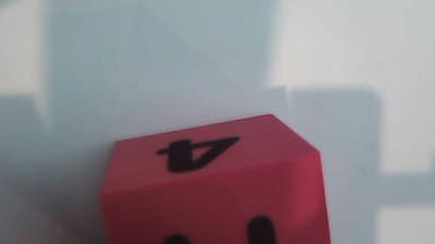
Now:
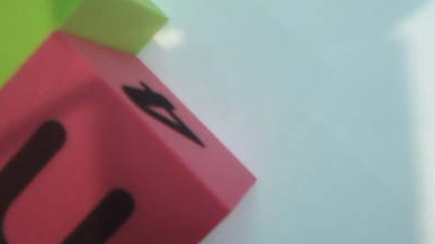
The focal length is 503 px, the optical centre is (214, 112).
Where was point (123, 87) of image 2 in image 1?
moved
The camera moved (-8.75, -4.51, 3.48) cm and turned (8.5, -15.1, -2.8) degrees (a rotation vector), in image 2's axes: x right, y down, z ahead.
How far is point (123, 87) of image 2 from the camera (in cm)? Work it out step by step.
Same point in image 1: it moved, so can't triangulate
Estimated depth: about 10.2 cm
